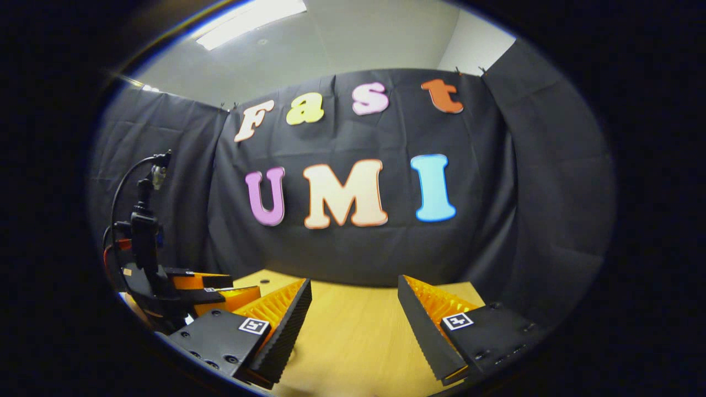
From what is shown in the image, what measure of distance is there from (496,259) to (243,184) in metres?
1.433

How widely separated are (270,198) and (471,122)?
1.113 metres

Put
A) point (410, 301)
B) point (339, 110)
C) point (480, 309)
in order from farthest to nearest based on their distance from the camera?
point (339, 110), point (410, 301), point (480, 309)

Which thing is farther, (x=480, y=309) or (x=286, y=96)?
(x=286, y=96)

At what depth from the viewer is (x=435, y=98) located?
70.7cm

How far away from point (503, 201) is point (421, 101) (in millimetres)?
697

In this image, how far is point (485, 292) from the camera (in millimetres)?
609

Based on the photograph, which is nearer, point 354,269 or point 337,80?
point 354,269

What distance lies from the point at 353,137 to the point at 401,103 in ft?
1.126

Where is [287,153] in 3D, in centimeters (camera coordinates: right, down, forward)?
(-34.1, -28.9, 83.1)

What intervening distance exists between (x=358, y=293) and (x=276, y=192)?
65.2cm

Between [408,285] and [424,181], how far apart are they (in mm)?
663

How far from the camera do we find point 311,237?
2.566 ft

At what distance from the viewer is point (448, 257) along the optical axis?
0.659m

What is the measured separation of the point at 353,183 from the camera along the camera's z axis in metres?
0.765

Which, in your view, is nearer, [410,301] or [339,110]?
[410,301]

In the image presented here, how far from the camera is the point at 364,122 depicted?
0.789m

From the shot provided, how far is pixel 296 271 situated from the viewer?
0.814m

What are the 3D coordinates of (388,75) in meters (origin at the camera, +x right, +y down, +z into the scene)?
(0.210, -0.859, 0.773)

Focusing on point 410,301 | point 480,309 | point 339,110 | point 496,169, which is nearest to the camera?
point 480,309

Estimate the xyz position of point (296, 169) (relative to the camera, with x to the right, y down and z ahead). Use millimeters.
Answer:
(-275, -184, 809)

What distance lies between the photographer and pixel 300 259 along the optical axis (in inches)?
31.50

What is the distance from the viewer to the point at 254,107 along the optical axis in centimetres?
94.4
